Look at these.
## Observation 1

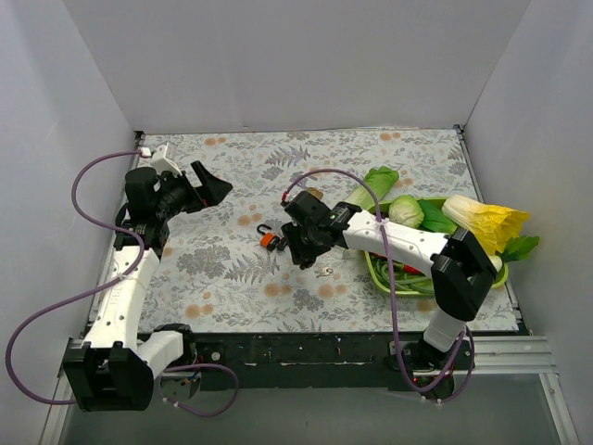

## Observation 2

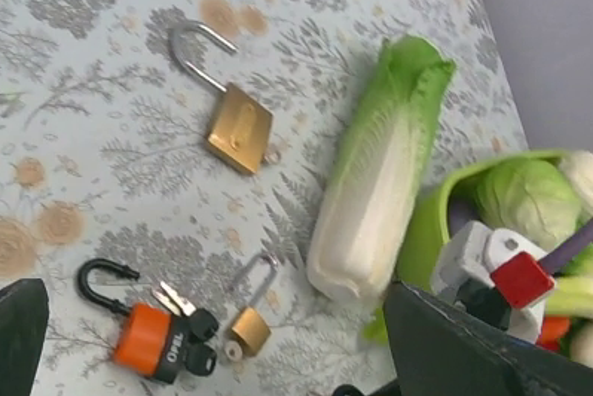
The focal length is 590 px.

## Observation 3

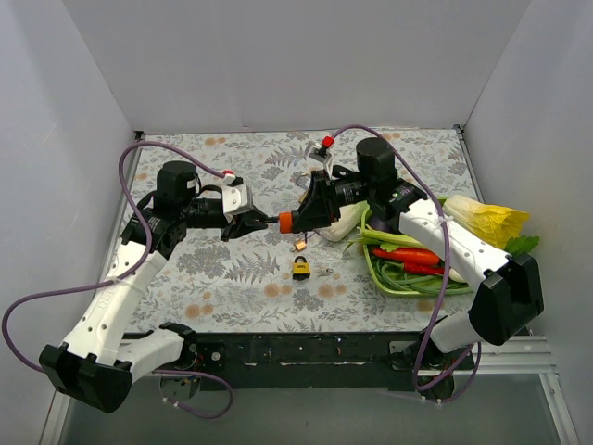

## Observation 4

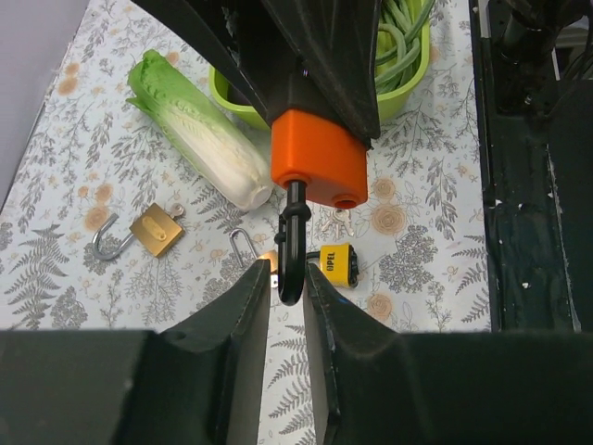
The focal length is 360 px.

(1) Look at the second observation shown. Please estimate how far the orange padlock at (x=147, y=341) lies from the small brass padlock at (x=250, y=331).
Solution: 9.3 centimeters
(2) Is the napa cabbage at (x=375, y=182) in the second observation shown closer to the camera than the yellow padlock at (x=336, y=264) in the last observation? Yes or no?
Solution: no
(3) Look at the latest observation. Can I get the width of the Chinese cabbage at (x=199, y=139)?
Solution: 7.6 centimeters
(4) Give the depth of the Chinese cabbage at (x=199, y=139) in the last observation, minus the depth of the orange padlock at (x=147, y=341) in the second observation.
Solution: 7.0 centimeters
